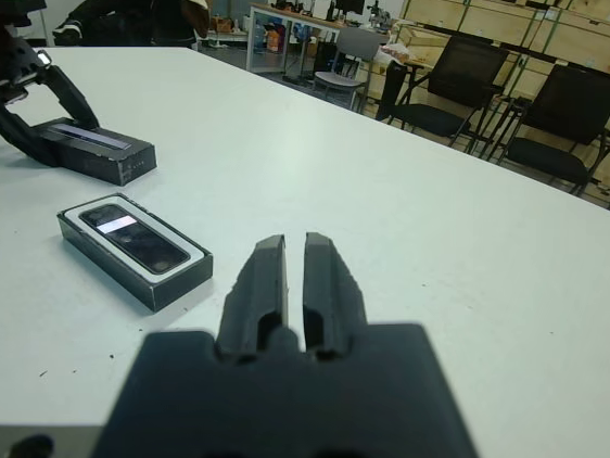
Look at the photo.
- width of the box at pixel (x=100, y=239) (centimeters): 5.3
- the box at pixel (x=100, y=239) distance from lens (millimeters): 213
